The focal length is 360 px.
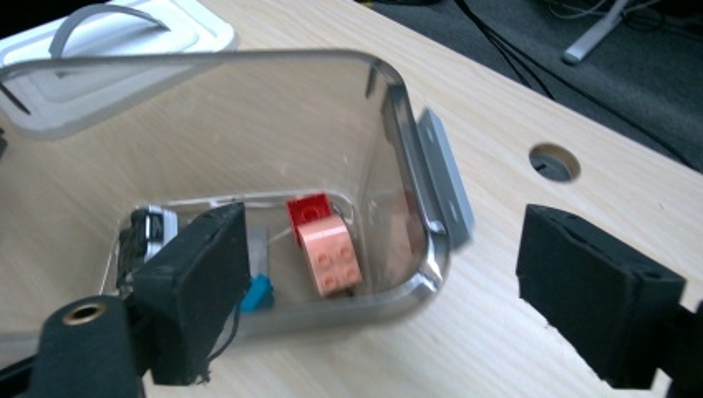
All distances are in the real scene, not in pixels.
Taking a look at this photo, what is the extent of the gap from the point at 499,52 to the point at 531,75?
0.170 m

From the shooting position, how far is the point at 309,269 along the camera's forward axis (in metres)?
0.268

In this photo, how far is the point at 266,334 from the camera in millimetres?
132

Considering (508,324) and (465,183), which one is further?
(465,183)

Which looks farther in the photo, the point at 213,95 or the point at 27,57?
the point at 27,57

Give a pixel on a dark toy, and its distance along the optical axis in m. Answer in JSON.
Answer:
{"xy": [148, 231], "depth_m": 0.228}

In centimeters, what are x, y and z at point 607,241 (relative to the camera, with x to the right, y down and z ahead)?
(5.3, 0.9, 7.3)

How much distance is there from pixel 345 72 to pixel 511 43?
5.209 ft

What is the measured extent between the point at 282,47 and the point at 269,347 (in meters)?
0.336

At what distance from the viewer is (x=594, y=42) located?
1511 millimetres

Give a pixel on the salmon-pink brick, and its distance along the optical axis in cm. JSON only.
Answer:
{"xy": [330, 254], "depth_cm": 24.9}

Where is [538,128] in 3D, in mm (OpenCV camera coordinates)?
(196, -73, 375)

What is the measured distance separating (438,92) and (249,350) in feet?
1.036

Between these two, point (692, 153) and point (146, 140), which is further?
point (692, 153)

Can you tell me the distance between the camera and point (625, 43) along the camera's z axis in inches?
61.93

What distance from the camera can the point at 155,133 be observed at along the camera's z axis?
0.256 metres

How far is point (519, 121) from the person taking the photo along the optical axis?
0.379 metres

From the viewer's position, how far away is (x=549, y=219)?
0.084 metres

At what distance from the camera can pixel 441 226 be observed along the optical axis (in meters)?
0.158

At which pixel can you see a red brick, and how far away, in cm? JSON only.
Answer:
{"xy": [307, 208], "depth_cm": 28.0}
